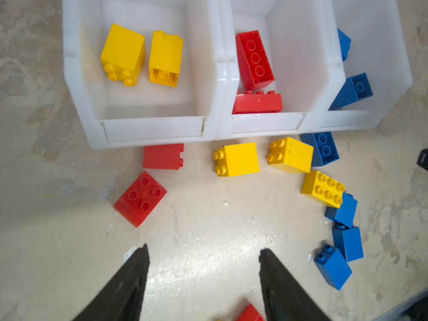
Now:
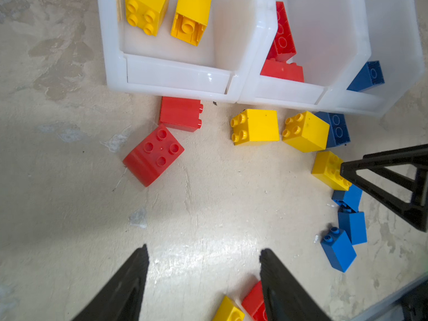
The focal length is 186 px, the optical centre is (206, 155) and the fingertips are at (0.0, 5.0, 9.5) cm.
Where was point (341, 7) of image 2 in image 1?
[313, 34]
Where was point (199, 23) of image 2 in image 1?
[172, 72]
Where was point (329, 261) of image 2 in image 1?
[324, 278]
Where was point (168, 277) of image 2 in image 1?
[162, 306]
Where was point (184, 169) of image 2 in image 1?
[171, 205]
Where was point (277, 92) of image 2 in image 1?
[253, 125]
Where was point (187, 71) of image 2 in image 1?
[161, 124]
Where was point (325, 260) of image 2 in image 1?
[320, 278]
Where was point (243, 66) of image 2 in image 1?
[214, 112]
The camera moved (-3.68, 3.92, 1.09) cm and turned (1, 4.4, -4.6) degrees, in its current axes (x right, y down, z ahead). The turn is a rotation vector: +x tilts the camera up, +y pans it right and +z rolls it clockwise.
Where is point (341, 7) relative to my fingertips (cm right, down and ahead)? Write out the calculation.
Match in image 1: (313, 34)
Lens distortion: small
With the camera's turn undone = (313, 34) rotated by (-1, -4.4, 4.6) degrees = (302, 51)
Shift in y = 51 - 7 = 44 px
Pixels from centre = 51 - 155 = -104 px
Depth = (focal length * move down - pixels from centre * move ahead) / shift = (186 * 3.92 - (-104) * 1.09) / 44 = (729.12 - (-113.36)) / 44 = 842.48 / 44 = 19.1 cm
Right of the camera ≈ 14.0 cm
Down from the camera ≈ -14.3 cm
From the fingertips = (right, down, depth) - fingertips = (14.0, -14.3, 19.1) - (0.0, 5.0, 9.5) = (14.0, -19.3, 9.6) cm
If I closed now, would that point be between the fingertips? no
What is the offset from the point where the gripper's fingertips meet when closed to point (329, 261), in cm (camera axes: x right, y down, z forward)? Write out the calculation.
Match in image 1: (324, 278)
Lens distortion: small
With the camera's turn undone = (324, 278) rotated by (-1, -4.4, 4.6) degrees = (296, 286)
Shift in x = 296 - 329 = -33 px
Pixels from centre = 296 - 206 = 90 px
Depth = (focal length * move right - pixels from centre * move ahead) / shift = (186 * (-3.68) - 90 * 1.09) / (-33) = (-684.48 - 98.1) / (-33) = -782.58 / (-33) = 23.7 cm
Right of the camera ≈ 15.7 cm
Down from the camera ≈ 12.8 cm
From the fingertips = (right, down, depth) - fingertips = (15.7, 12.8, 23.7) - (0.0, 5.0, 9.5) = (15.7, 7.8, 14.2) cm
If I closed now, would that point be between the fingertips? no
